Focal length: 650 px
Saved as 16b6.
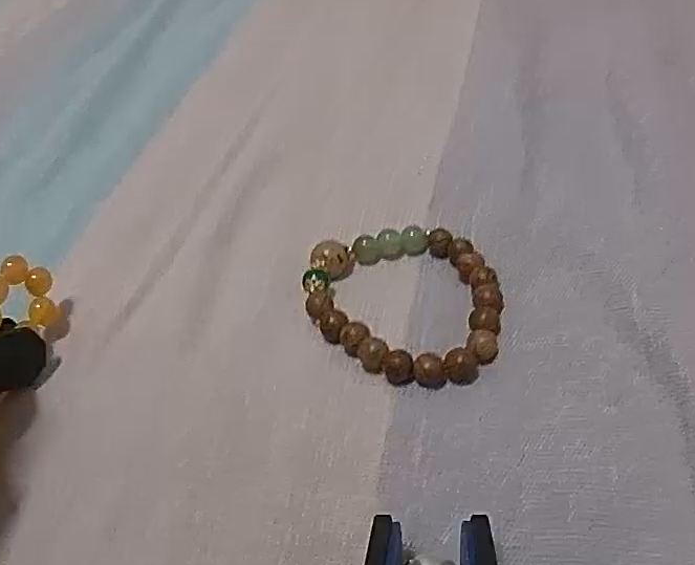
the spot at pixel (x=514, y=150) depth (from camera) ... 228mm
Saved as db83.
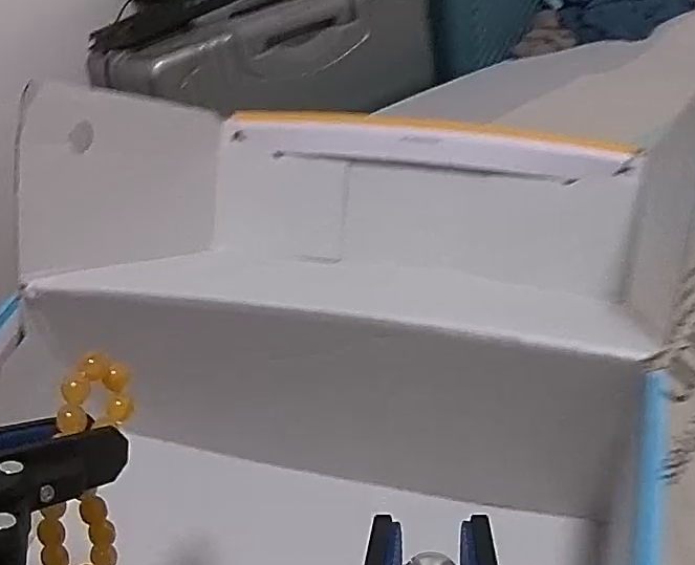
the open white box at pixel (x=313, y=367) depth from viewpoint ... 301mm
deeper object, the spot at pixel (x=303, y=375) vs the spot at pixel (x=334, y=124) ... The spot at pixel (x=334, y=124)
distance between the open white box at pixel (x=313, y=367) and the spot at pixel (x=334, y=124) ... 266mm
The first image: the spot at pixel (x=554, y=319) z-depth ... 166mm
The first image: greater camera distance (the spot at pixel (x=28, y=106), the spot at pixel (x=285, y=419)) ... The spot at pixel (x=28, y=106)
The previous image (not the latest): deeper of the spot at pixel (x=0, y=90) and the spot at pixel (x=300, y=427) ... The spot at pixel (x=0, y=90)
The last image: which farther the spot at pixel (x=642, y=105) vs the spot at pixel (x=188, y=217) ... The spot at pixel (x=642, y=105)
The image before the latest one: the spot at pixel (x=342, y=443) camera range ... 154mm
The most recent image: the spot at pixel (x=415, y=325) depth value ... 267mm
